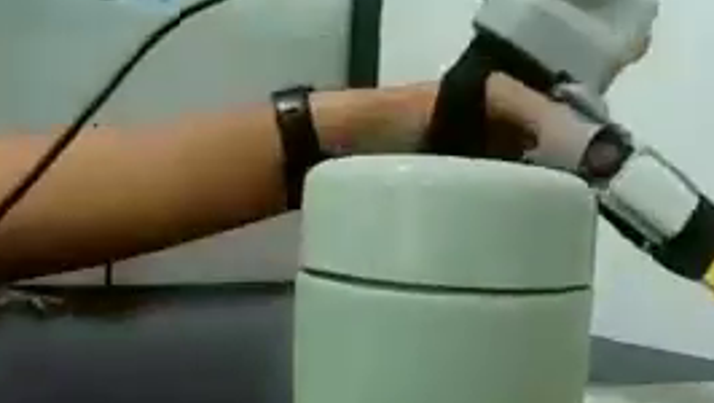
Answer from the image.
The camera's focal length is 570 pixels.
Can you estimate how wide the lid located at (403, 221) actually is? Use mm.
20 mm
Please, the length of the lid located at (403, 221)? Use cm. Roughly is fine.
5 cm
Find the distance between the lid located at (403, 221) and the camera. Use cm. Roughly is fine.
9 cm
